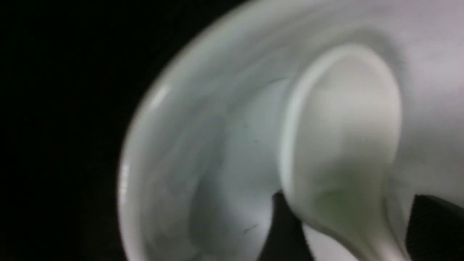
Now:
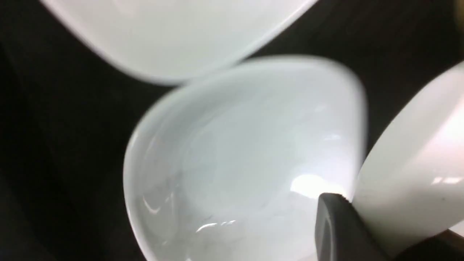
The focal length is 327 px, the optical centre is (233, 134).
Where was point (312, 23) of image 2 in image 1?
out of view
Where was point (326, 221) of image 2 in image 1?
on the gripper
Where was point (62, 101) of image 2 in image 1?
out of view
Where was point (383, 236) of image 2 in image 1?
on the gripper
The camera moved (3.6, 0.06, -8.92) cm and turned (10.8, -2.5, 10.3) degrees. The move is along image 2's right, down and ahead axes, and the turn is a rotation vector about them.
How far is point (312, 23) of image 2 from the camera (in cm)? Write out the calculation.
In image 1: out of view, so can't triangulate
Depth by eye ≈ 17.3 cm
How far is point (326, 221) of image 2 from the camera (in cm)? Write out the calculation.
In image 1: it moves with the camera, so can't triangulate
Depth by eye ≈ 11.3 cm
